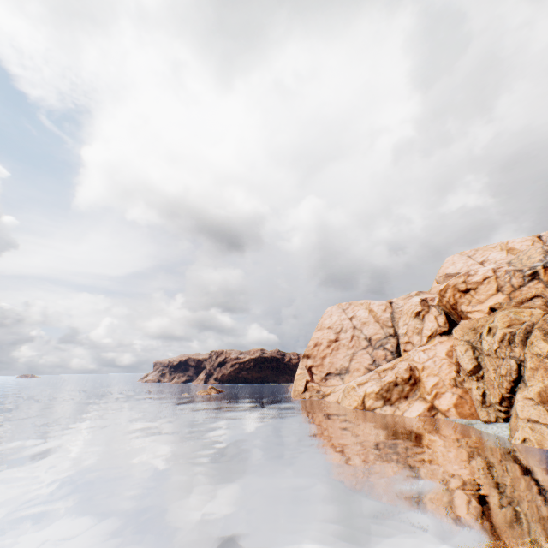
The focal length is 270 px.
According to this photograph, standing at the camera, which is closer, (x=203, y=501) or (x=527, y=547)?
(x=527, y=547)

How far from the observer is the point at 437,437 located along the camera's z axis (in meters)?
30.8

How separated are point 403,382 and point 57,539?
49.5 m

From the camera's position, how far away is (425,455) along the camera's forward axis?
80.5ft

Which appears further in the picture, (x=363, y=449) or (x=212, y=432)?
(x=212, y=432)

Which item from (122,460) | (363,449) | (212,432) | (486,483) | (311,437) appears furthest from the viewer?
(212,432)

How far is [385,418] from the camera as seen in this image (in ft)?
138

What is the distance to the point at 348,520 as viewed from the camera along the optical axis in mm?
14500

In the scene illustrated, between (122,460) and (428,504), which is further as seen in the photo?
(122,460)

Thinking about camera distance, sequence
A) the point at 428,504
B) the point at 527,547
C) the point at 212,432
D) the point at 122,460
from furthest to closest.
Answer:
the point at 212,432 → the point at 122,460 → the point at 428,504 → the point at 527,547

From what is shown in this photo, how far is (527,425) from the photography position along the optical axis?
92.6 ft

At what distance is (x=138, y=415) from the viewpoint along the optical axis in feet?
153

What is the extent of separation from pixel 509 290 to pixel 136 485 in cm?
6081

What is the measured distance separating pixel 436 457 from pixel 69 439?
1515 inches

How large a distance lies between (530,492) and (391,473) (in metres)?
8.14

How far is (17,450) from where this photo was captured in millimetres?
27359

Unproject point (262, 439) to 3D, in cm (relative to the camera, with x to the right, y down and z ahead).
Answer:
(-129, 1844, 3050)

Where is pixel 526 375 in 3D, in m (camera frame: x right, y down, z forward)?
(28.59, 11.50, 31.06)

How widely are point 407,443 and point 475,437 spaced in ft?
29.2

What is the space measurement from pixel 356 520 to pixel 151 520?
10916mm

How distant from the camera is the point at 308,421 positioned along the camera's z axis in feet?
131

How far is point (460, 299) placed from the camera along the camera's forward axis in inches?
2164

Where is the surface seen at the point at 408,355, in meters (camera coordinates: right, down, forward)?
(26.59, 16.12, 54.03)
